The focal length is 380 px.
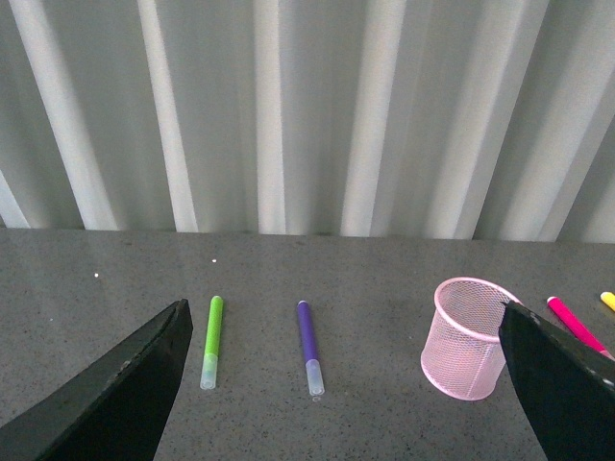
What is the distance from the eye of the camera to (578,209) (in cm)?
69.9

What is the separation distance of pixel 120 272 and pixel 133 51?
1.044 ft

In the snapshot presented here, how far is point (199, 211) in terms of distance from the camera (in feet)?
2.096

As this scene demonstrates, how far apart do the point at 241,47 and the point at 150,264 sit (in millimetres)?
346

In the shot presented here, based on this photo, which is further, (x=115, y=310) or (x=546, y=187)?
(x=546, y=187)

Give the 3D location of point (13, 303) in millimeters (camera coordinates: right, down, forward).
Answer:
(-385, 88, 498)

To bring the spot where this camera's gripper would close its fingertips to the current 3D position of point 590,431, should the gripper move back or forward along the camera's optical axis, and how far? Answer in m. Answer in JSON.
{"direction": "back", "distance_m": 0.030}

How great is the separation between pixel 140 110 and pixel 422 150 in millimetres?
455

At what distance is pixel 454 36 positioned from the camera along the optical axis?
53.8 centimetres

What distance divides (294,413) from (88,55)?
1.764 ft

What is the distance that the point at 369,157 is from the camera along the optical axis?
593 millimetres

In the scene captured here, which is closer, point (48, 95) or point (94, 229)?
point (48, 95)

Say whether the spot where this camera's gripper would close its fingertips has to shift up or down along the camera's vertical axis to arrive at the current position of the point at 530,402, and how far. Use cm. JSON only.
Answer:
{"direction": "down", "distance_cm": 1.7}

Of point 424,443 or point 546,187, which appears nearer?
point 424,443

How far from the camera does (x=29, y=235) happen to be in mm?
642

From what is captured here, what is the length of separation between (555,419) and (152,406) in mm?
85

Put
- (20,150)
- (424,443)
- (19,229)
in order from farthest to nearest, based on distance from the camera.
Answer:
(19,229) > (20,150) > (424,443)

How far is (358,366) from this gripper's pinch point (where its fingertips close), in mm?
356

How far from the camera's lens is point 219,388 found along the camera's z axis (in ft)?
1.302

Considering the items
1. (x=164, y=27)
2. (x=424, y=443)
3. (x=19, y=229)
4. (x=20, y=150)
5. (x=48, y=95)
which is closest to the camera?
(x=424, y=443)

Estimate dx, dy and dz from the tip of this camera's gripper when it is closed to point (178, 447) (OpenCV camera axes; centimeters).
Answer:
(-12.5, 16.9, 24.1)

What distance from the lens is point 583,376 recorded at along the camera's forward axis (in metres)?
0.073

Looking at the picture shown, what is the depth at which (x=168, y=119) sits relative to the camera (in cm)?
54.6

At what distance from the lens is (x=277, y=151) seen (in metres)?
0.578

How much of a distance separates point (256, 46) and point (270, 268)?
31.3cm

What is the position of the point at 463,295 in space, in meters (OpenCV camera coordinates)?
(0.171, 0.065, 0.418)

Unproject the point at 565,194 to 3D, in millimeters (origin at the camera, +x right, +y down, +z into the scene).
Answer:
(436, -70, 641)
